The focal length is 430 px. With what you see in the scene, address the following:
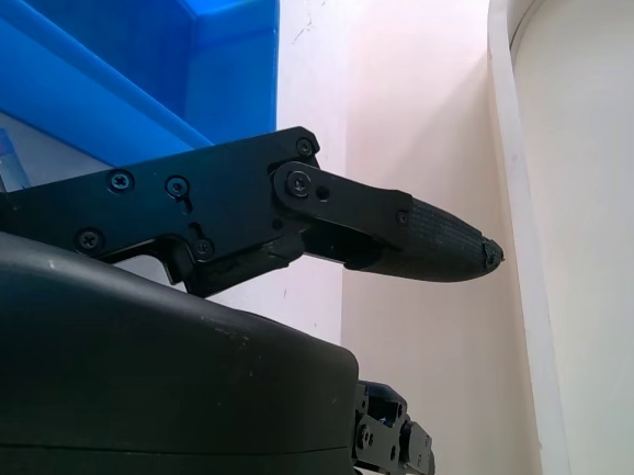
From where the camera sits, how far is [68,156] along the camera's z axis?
9.37 inches

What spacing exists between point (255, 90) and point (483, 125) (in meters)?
0.484

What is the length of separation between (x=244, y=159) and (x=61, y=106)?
0.155 metres

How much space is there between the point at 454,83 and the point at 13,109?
0.655 metres

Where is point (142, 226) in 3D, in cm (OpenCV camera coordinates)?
(-3.0, -0.2, 7.5)

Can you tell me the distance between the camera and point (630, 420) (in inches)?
20.58

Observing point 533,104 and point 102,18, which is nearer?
point 102,18

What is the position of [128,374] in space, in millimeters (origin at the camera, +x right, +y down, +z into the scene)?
(-25, 19, 58)

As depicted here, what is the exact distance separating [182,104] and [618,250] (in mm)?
576

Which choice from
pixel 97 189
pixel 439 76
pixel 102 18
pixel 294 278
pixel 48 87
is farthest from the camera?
pixel 439 76

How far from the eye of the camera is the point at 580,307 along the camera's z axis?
569 millimetres

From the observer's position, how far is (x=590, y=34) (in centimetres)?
63.3

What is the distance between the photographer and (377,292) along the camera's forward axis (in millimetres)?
622

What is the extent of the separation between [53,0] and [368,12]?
2.184 ft

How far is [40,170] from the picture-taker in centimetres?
22.2

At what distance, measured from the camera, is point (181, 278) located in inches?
3.30

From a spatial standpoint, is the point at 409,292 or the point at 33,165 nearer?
the point at 33,165

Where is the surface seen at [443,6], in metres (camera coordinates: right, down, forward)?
(0.218, -0.398, 0.735)

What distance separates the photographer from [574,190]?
1.989 ft

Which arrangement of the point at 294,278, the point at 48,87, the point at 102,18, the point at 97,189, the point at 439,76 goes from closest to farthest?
the point at 97,189 → the point at 48,87 → the point at 102,18 → the point at 294,278 → the point at 439,76

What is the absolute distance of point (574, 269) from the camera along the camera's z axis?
583 mm

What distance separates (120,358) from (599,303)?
2.136 feet

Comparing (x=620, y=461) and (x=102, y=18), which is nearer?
(x=102, y=18)
